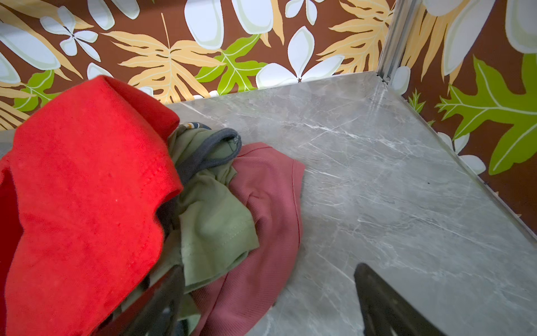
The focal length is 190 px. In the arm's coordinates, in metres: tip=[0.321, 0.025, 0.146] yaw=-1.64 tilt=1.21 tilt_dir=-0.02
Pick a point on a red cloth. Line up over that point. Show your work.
Red cloth: pixel (88, 169)
Spot straight below the gripper: (284, 313)
Offset right in the image ≈ -0.113 m
Offset up in the image ≈ 0.056 m
Image right, in the arm's axes = (cos(yaw), sin(yaw)) = (cos(-1.64), sin(-1.64)) = (-0.069, -0.998)
Image up, in the arm's axes = (-sin(yaw), cos(yaw)) = (0.998, -0.069)
Move = offset right × image right + offset up × image up = -0.113 × (-0.069, -0.998) + 0.056 × (0.998, -0.069) = (0.064, 0.109) m
New position = tip + move = (0.321, 0.025) + (0.064, 0.109) = (0.385, 0.134) m
Length of the move = √(0.064² + 0.109²) = 0.126 m
Lined up to begin with (within 0.02 m)? 0.126 ≥ 0.02, so no
